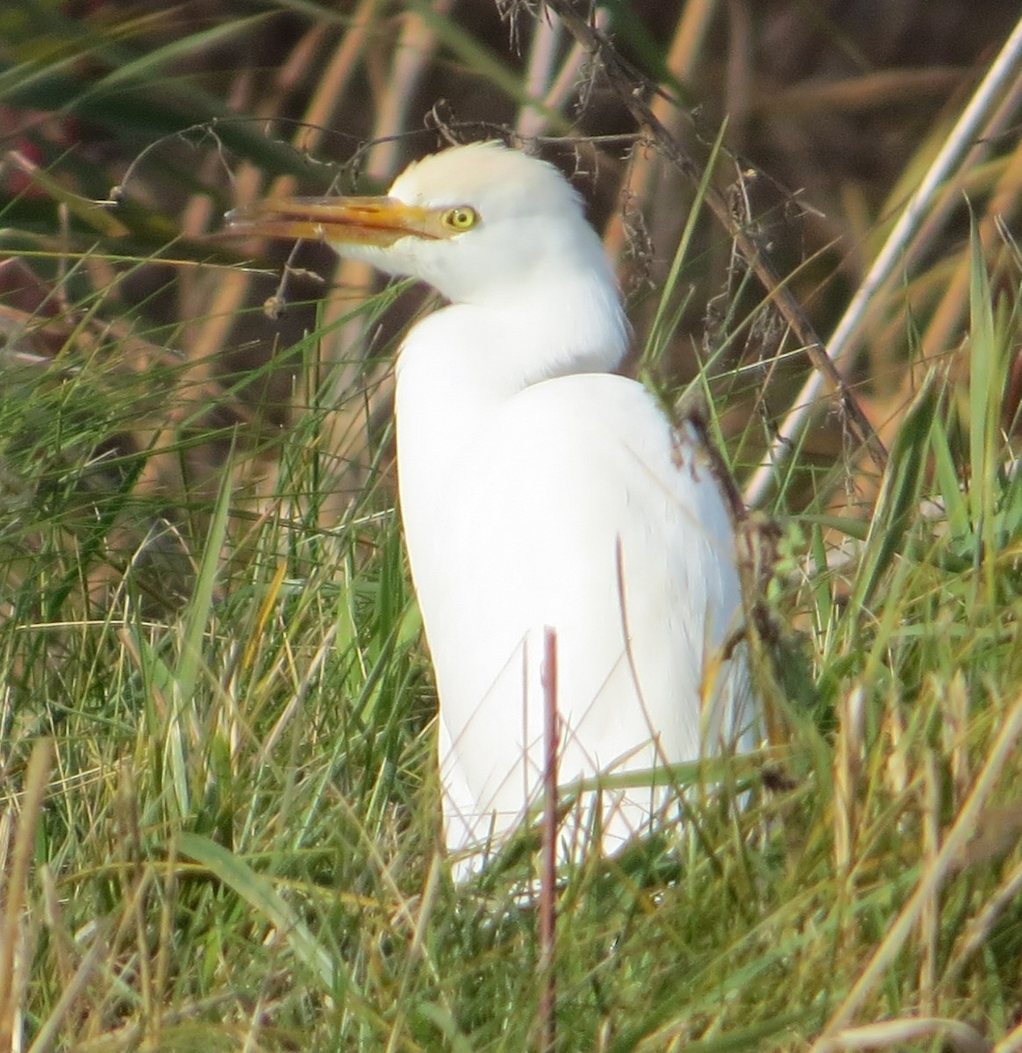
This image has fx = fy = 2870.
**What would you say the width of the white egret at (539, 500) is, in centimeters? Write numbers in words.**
Nine centimetres

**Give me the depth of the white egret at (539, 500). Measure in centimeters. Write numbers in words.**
Eighty-five centimetres

